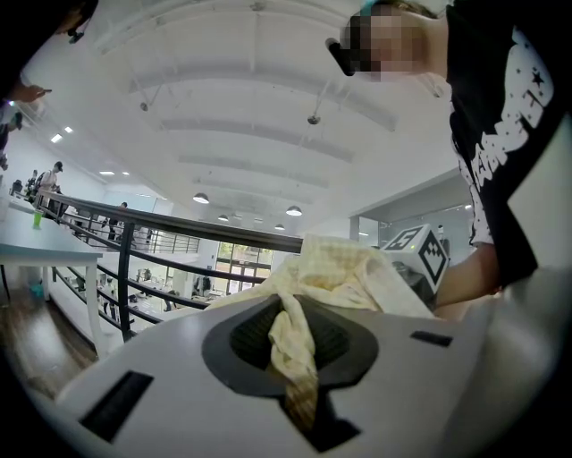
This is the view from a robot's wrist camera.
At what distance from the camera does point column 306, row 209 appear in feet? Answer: 22.5 feet
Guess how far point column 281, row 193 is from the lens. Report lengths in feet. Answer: 18.8 feet
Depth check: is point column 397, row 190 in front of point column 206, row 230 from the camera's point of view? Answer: no
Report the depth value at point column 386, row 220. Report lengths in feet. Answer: 13.5 feet
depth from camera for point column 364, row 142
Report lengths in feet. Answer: 9.1 feet
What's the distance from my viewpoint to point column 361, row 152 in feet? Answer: 10.2 feet
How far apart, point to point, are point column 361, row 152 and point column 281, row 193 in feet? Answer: 11.5 feet
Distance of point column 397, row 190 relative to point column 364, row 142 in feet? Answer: 5.4 feet
